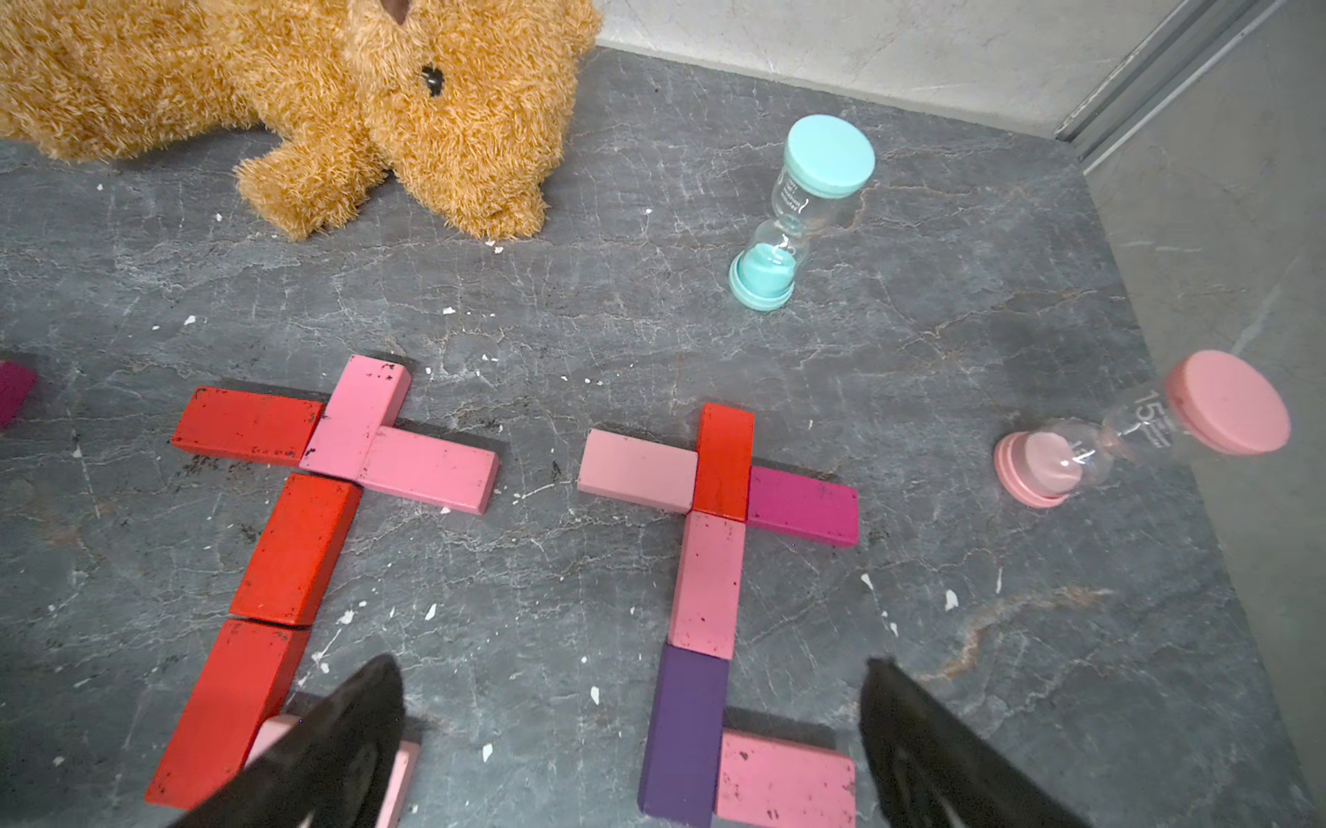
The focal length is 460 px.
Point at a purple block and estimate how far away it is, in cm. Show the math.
Location: (685, 730)
Edges: (649, 732), (721, 742)
Span in the image = sqrt((721 - 649)^2 + (742 - 732)^2) = 73 px
Real span: about 3.2 cm
Depth = focal length * real span / span in the image = 460 * 3.2 / 73 = 20.2 cm
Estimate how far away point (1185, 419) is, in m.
0.20
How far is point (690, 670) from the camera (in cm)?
21.1
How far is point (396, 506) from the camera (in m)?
0.23
